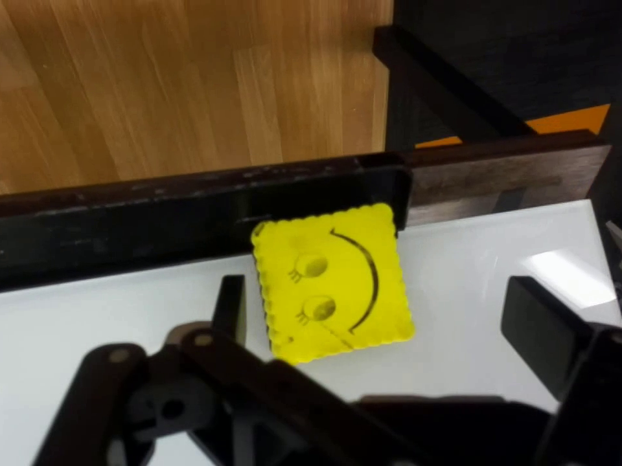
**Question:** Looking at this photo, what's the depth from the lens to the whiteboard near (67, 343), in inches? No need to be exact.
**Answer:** Approximately 7 inches.

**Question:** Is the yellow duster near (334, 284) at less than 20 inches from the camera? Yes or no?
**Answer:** Yes.

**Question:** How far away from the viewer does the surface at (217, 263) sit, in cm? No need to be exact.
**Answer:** Approximately 19 centimeters.

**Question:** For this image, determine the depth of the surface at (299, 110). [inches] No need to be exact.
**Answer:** Approximately 15 inches.

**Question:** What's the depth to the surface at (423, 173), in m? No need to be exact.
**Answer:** Approximately 0.20 meters.

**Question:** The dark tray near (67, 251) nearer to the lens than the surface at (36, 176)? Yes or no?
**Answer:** Yes.

